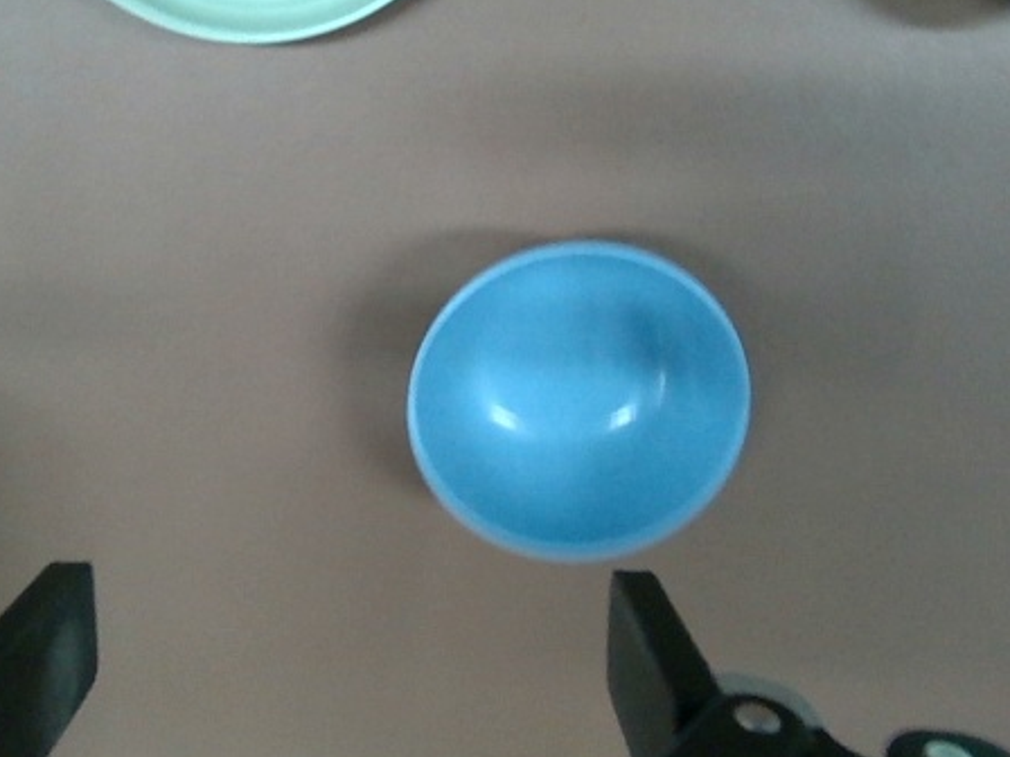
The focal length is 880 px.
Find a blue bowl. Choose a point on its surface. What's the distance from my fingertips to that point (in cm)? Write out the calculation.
Where the fingertips would meet: at (353, 616), depth ≈ 16.4 cm
Blue bowl: at (578, 402), depth ≈ 39.7 cm
Forward = object depth - fingertip depth = 39.7 - 16.4 = 23.3 cm
Right of the fingertips ≈ 8.7 cm
Down from the fingertips ≈ -1.0 cm
Distance = √(forward² + right² + down²) = √(23.3² + 8.7² + (-1.0)²) = 24.9 cm
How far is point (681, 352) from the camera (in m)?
0.371
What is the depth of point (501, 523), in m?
0.370
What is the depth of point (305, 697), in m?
0.455
